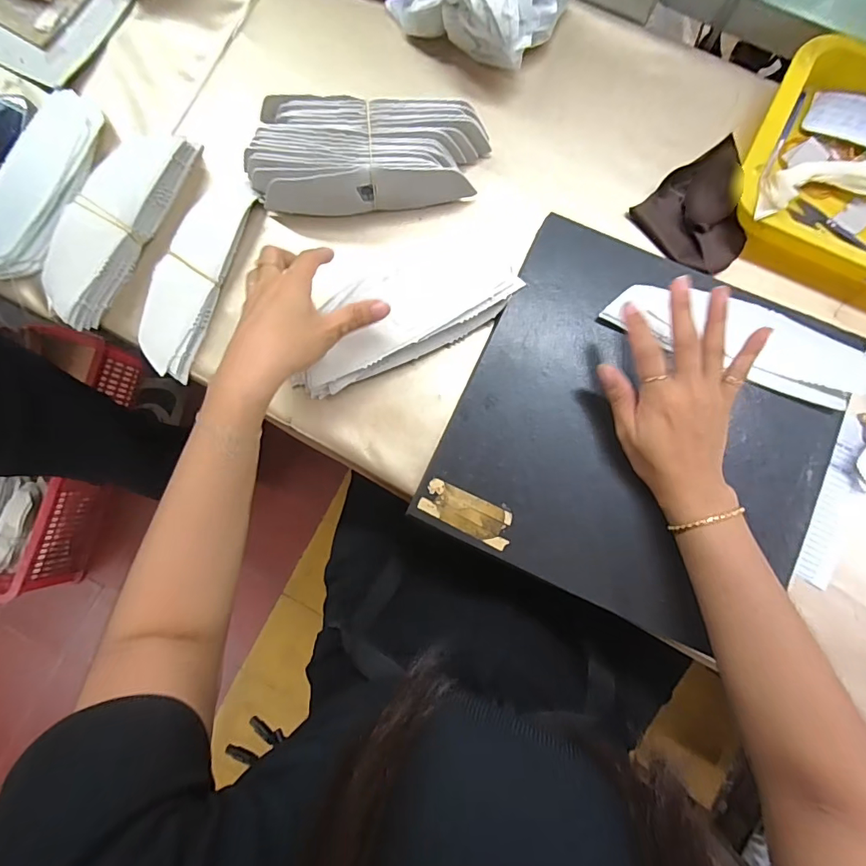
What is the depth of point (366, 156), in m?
0.405
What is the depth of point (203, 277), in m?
0.440
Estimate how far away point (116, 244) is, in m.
0.423
